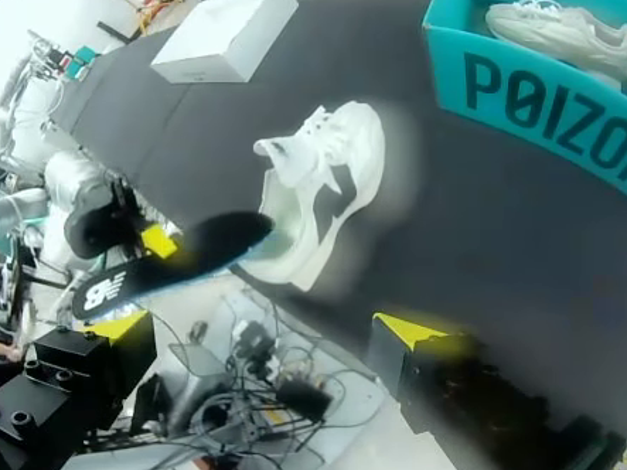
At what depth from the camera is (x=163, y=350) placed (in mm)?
1484

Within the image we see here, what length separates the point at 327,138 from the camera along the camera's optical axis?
1.215 feet

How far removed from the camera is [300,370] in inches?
40.76

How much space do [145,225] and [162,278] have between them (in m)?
0.08

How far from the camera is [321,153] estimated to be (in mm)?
359

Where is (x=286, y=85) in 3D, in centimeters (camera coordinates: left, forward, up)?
(4.7, 54.9, 30.0)

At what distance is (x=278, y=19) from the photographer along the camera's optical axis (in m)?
0.59

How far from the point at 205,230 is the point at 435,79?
0.36m

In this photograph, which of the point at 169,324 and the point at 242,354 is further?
the point at 169,324

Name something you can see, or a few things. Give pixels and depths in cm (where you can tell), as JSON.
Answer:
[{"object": "insole", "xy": [177, 256], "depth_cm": 30.1}, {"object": "whole teal box", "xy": [561, 108]}, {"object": "shoe", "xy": [320, 186], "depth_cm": 35.8}]

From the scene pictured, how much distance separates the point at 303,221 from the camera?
13.71 inches

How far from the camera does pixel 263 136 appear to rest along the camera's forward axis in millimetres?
536

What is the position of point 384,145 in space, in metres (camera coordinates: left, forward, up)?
(-0.104, 0.407, 0.125)

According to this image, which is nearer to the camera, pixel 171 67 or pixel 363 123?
pixel 363 123

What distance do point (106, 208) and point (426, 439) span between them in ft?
3.89

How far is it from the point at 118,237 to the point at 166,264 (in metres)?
0.11

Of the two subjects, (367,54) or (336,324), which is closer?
(336,324)

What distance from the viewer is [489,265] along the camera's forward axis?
1.069ft
